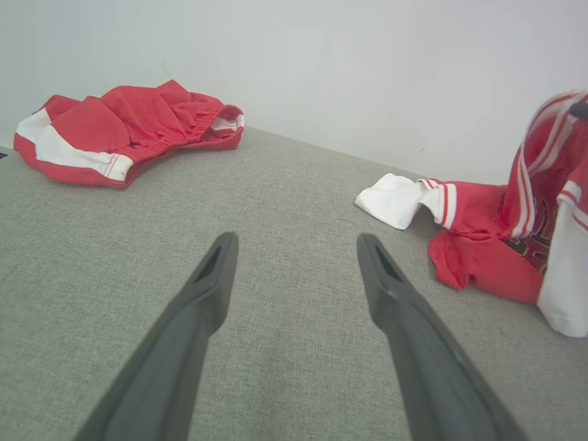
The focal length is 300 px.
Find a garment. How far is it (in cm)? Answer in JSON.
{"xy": [91, 139], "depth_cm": 29.3}
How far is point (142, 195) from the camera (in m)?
0.271
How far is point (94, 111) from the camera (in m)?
0.317
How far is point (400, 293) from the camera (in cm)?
7.9
